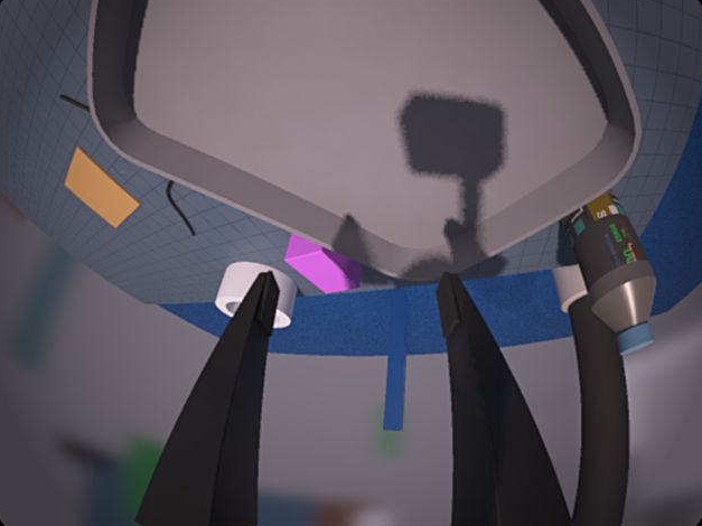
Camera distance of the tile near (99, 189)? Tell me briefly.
The z-distance from the camera to the tile near (99, 189) is 0.209 m.

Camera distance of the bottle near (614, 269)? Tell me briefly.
The z-distance from the camera to the bottle near (614, 269) is 0.123 m.

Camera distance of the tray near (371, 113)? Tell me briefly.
The z-distance from the camera to the tray near (371, 113) is 0.145 m.

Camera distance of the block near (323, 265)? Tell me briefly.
The z-distance from the camera to the block near (323, 265) is 0.245 m.

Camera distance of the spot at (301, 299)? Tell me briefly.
The z-distance from the camera to the spot at (301, 299) is 2.716 m.

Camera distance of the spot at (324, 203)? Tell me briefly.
The z-distance from the camera to the spot at (324, 203) is 0.217 m.

